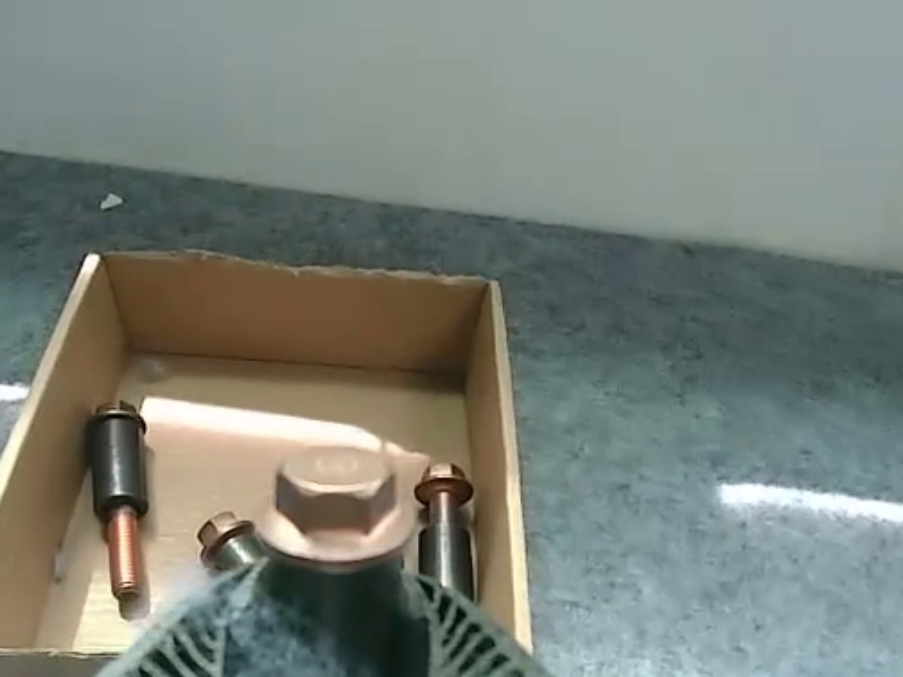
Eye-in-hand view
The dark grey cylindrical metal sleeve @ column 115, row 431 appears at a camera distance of 11.1 in.
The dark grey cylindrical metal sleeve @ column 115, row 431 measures 0.7 in across.
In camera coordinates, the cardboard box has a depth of 13.1 in.
